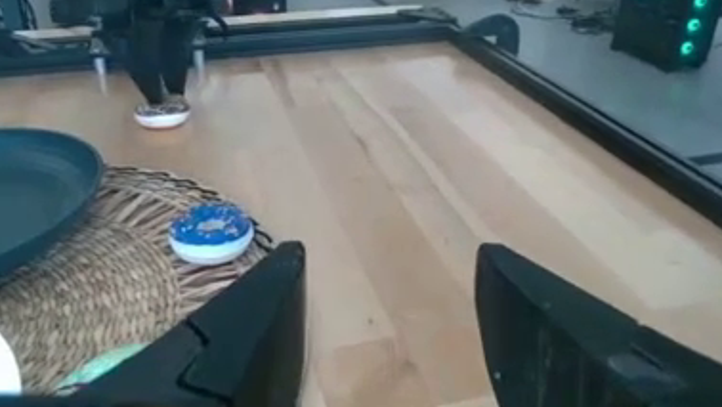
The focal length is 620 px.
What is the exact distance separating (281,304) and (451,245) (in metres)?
0.32

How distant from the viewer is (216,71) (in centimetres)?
68.5

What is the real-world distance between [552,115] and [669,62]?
248.5 cm

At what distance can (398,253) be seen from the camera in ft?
1.27

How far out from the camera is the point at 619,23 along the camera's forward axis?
2.93 m

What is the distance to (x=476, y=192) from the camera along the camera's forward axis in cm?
45.9

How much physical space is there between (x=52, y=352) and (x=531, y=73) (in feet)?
1.73

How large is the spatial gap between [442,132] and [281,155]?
14.4 centimetres

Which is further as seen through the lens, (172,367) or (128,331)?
(128,331)

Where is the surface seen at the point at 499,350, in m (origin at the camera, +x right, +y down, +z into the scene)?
(0.021, 0.022, 0.095)

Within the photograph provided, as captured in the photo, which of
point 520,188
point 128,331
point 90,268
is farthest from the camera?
point 520,188

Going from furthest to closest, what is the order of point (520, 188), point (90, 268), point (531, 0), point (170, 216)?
point (531, 0) → point (520, 188) → point (170, 216) → point (90, 268)

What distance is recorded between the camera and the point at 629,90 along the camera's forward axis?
254.0 cm

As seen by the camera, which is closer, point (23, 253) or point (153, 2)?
point (23, 253)

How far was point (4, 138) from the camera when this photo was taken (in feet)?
1.46

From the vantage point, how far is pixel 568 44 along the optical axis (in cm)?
311.0

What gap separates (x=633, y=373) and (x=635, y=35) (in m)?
3.15

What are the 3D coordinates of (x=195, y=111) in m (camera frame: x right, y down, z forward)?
(-0.158, -0.087, 0.582)

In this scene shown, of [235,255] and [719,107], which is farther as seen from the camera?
[719,107]

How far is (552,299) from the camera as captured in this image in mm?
85

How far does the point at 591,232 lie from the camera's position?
1.357 feet

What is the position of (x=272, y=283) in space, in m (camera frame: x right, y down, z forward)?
(-0.013, 0.011, 0.089)

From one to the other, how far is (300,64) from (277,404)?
0.65 m
